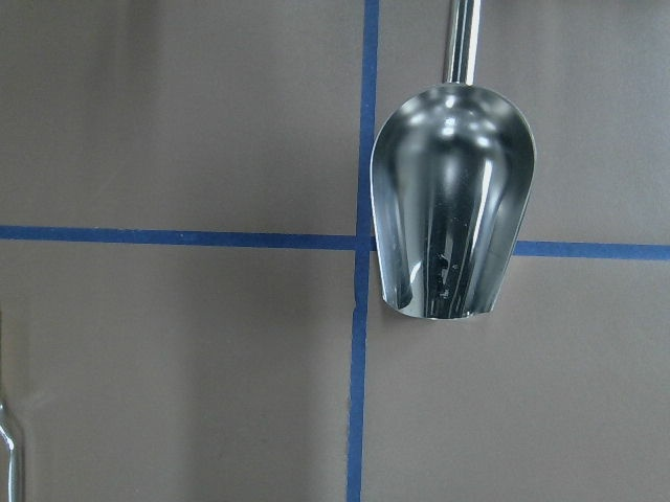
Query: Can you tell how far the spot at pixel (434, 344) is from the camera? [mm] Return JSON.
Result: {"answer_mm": 329}
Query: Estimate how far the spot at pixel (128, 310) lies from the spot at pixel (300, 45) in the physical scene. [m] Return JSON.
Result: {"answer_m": 0.222}
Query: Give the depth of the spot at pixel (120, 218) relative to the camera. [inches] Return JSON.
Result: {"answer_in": 13.5}
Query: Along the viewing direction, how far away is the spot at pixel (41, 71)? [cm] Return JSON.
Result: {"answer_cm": 34.8}
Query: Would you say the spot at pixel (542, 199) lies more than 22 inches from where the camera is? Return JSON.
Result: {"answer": false}
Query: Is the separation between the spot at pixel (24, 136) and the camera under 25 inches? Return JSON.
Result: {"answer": true}
